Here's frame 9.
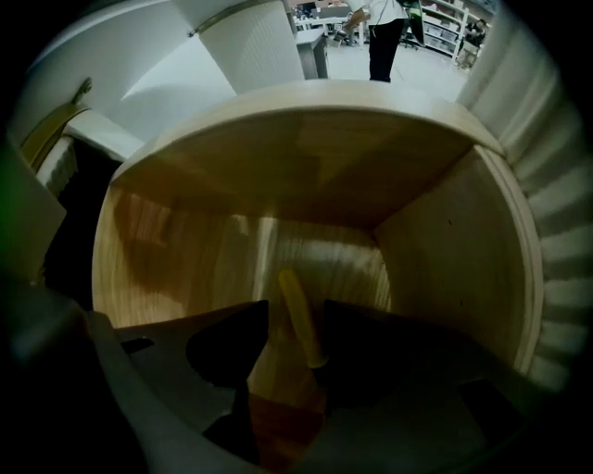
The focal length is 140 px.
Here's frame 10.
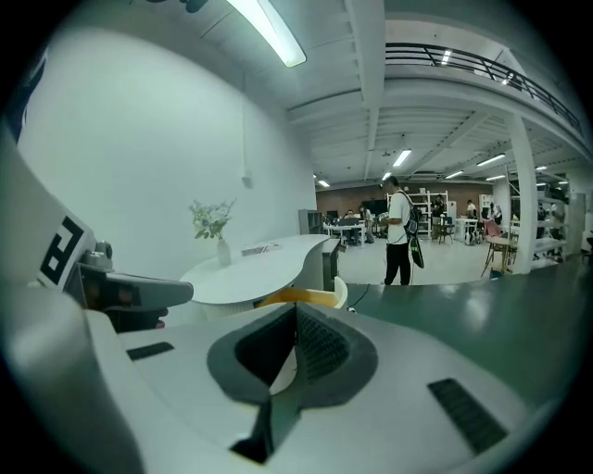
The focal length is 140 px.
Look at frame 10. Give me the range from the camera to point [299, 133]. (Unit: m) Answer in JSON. {"estimate_m": 2.076}
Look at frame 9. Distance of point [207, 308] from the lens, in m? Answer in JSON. {"estimate_m": 0.135}
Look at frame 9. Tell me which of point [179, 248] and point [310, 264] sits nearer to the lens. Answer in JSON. {"estimate": "point [310, 264]"}
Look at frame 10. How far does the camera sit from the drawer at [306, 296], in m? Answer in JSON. {"estimate_m": 0.610}
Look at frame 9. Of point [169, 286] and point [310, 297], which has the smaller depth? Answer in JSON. {"estimate": "point [310, 297]"}
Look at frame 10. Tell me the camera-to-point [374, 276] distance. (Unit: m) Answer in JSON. {"estimate_m": 2.249}
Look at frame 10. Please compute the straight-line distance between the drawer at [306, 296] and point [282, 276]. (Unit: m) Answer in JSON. {"estimate_m": 0.212}
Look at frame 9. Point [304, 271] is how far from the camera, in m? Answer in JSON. {"estimate_m": 0.117}
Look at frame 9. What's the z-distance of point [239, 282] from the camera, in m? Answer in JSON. {"estimate_m": 0.130}
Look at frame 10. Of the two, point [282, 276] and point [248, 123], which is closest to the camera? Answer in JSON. {"estimate": "point [282, 276]"}
